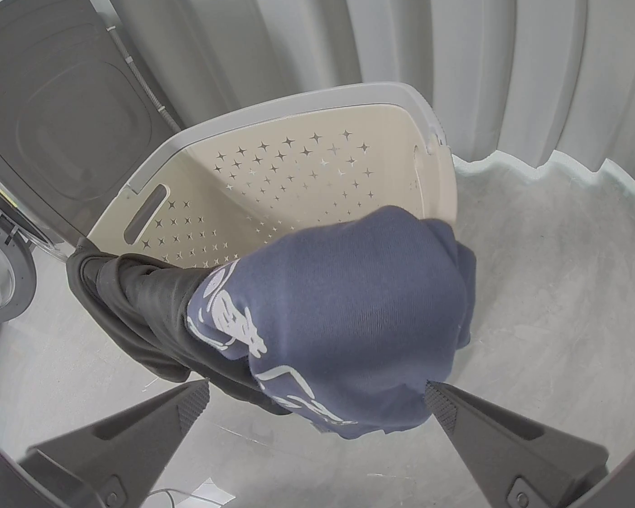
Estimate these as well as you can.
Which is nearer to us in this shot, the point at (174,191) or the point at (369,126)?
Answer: point at (369,126)
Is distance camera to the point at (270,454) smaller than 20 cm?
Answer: Nope.
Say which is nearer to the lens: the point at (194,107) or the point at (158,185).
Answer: point at (158,185)
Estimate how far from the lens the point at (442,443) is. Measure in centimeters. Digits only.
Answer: 27.9
